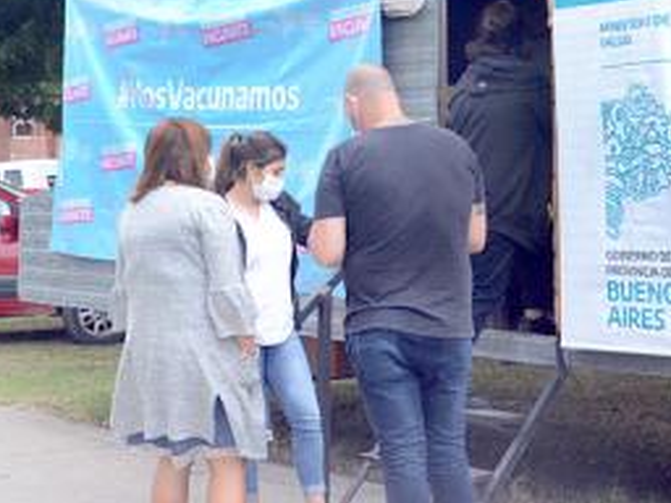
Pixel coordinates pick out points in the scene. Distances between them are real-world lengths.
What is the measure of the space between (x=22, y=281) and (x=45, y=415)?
876 millimetres

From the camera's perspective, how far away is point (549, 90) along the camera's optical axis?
7675mm

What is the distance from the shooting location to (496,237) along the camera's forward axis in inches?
297

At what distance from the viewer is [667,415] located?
10379 millimetres

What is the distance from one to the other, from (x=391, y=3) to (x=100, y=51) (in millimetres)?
2430

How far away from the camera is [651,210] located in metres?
6.58

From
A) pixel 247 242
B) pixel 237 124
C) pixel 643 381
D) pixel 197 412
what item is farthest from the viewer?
pixel 643 381

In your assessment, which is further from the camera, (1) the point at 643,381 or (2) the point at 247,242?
(1) the point at 643,381

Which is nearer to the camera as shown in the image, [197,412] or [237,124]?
[197,412]

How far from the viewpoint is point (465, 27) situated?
33.2ft

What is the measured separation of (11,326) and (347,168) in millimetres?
11007

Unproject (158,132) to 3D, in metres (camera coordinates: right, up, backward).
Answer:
(-0.61, 0.41, -5.68)

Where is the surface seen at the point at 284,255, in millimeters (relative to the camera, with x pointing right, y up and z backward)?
(-214, -16, -6894)

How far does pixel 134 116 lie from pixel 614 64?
346 cm

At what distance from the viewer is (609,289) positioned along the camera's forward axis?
6.76m

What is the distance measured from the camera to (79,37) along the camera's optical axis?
981 centimetres

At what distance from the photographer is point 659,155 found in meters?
6.53

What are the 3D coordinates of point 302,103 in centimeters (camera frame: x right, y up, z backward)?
(-17, 74, -826)

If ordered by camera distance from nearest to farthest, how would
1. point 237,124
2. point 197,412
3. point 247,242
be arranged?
point 197,412 → point 247,242 → point 237,124

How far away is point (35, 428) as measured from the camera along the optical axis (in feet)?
32.2

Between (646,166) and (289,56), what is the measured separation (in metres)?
2.35

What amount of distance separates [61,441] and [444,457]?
408cm
